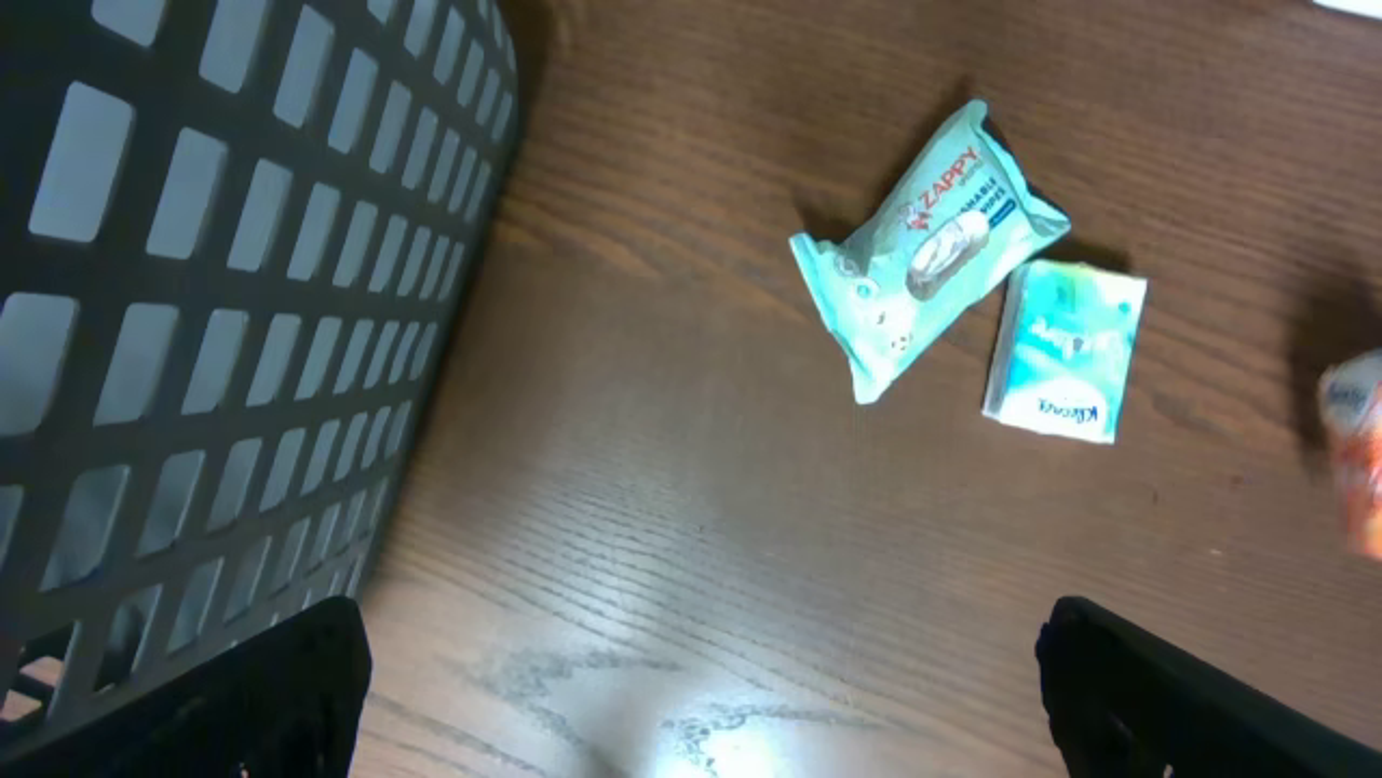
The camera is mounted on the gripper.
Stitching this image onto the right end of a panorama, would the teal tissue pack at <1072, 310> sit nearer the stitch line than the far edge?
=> No
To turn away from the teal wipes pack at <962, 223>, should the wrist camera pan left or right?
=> Left
